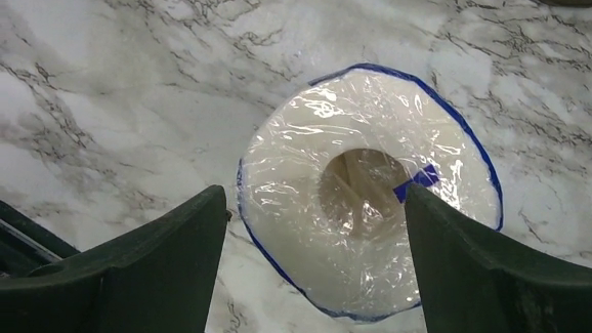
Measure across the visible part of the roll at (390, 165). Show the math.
Real span ~ 9.9 cm
Edge pixels: (278, 270), (452, 109)
Apparent span = sqrt((452 - 278)**2 + (270 - 109)**2) = 237 px
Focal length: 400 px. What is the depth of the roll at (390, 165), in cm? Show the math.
Depth = focal length * real span / apparent span = 400 * 9.9 / 237 = 16.7 cm
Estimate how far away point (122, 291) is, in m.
0.07
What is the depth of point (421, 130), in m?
0.16
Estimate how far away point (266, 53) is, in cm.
27.9
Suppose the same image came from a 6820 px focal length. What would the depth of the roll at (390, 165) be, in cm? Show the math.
Depth = focal length * real span / apparent span = 6820 * 9.9 / 237 = 284.9 cm
